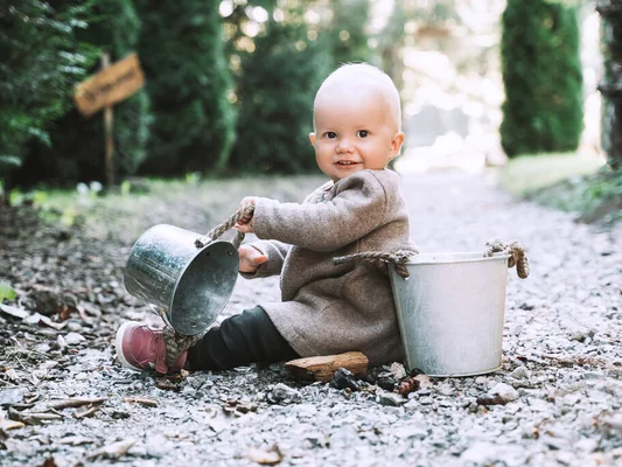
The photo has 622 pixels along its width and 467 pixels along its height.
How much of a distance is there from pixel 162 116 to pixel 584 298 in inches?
316

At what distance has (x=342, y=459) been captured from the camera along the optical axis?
1671mm

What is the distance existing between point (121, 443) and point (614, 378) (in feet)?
4.54

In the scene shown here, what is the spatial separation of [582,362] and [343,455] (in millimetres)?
1009

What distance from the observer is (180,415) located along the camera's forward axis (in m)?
2.01

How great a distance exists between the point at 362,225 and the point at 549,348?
2.74 ft

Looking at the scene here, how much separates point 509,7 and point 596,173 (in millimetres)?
6173

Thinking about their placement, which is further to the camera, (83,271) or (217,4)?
(217,4)

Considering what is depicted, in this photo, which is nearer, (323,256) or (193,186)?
(323,256)

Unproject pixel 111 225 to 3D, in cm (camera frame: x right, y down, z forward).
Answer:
(-155, -6, 558)

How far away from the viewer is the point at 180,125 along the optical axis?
10.3 metres

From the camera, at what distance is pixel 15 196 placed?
637cm

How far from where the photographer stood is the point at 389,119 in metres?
2.39

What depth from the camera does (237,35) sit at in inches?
530

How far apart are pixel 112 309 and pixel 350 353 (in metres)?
1.58

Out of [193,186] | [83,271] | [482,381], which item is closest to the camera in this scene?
[482,381]

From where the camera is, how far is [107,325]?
3231 mm

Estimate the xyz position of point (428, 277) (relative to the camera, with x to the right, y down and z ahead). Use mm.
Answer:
(366, 136, 2228)

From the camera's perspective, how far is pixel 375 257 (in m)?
2.27

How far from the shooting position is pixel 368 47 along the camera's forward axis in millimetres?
17147

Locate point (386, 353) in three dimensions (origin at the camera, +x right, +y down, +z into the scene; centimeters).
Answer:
(26, 41, 246)

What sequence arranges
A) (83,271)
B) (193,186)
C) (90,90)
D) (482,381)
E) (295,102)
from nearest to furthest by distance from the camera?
(482,381) → (83,271) → (90,90) → (193,186) → (295,102)

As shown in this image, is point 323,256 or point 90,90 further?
point 90,90
